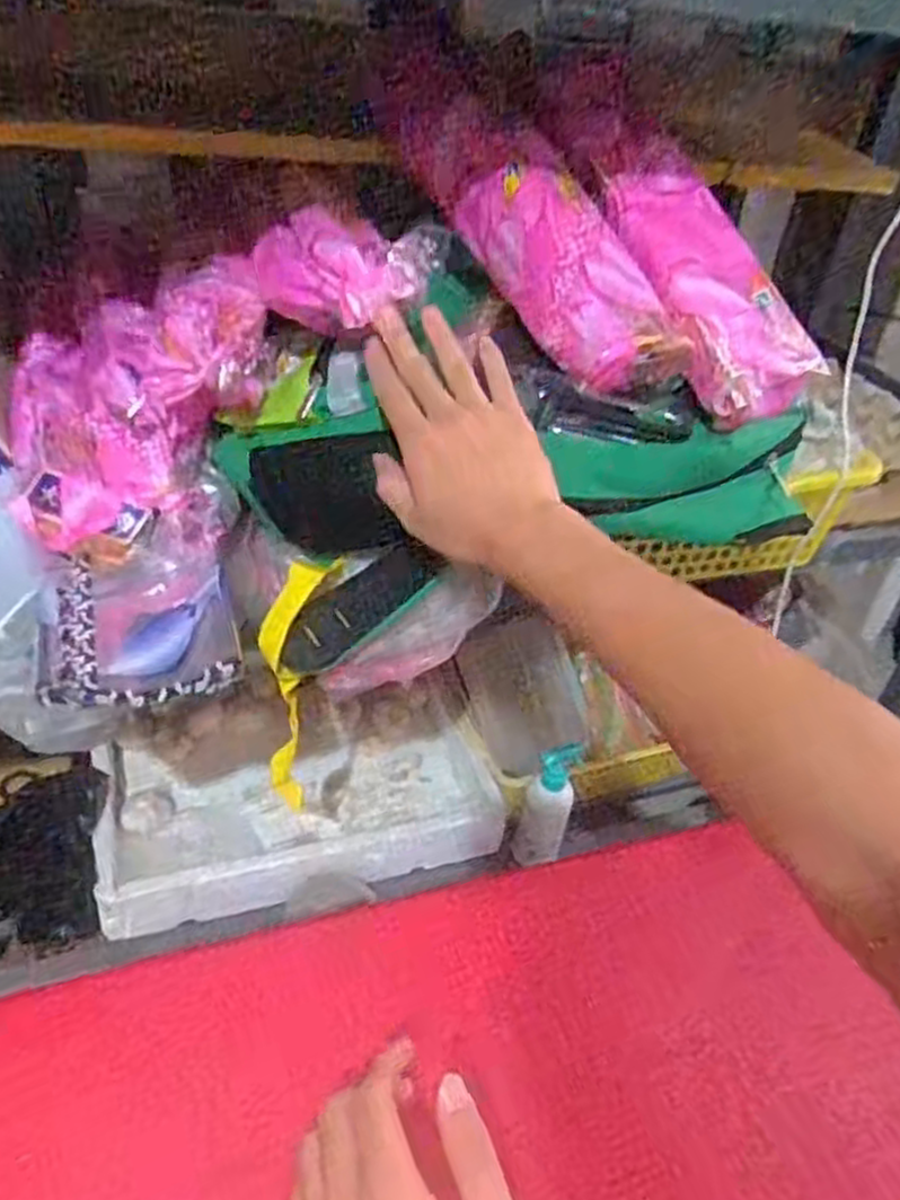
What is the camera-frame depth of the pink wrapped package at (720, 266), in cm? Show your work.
Edge pixels: (620, 145), (795, 405)
Physical size across the view: about 22.5 cm
Size in pixels = sqrt((795 - 620)^2 + (405 - 145)^2) = 313 px
Focal length: about 850 px
Depth = focal length * physical size / size in pixels = 850 * 22.5 / 313 = 61.1 cm
